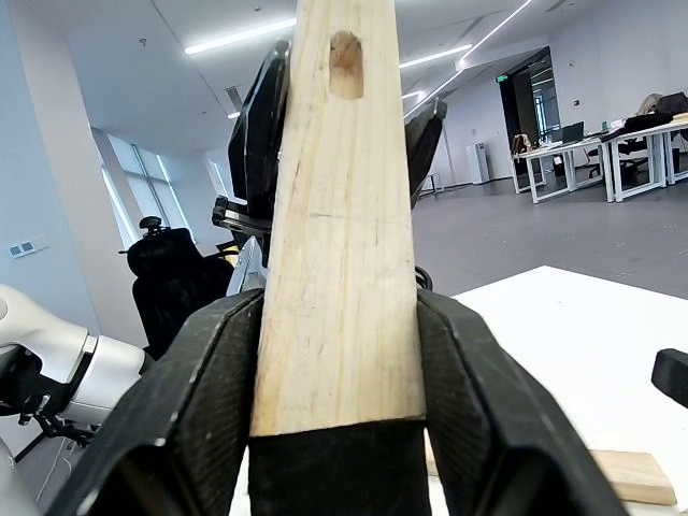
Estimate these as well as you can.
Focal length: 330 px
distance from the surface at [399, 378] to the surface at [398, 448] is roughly 1.4 cm
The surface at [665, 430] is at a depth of 29.9 cm.
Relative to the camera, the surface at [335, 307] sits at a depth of 8.0 cm.
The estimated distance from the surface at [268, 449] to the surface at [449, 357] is 4.3 cm.
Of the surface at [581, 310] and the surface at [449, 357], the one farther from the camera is the surface at [581, 310].
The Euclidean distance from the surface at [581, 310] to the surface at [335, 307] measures 60.4 cm.
